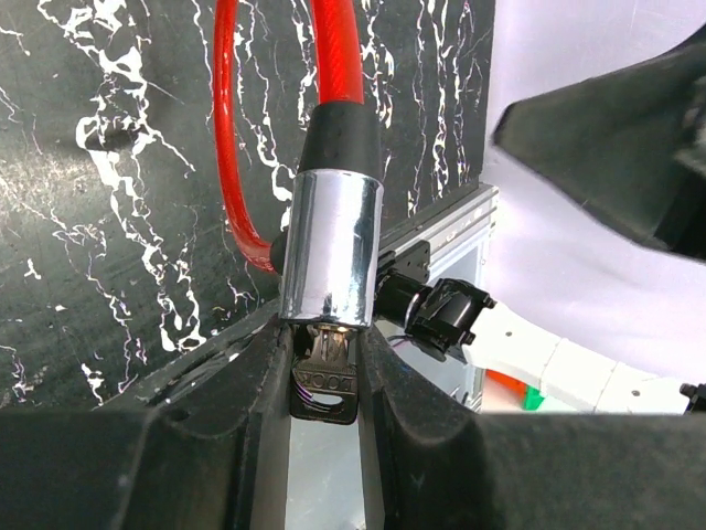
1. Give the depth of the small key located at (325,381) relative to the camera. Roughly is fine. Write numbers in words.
twelve centimetres
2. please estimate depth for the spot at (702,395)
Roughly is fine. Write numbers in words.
forty-one centimetres
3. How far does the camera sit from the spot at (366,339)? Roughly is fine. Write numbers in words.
twelve centimetres
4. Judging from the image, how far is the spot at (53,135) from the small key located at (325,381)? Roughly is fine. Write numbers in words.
twenty-seven centimetres
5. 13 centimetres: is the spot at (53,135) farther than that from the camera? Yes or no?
yes
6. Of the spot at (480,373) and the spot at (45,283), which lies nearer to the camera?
the spot at (45,283)
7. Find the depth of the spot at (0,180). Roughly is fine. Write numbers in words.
twenty-eight centimetres
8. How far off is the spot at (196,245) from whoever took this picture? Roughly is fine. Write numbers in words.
forty centimetres
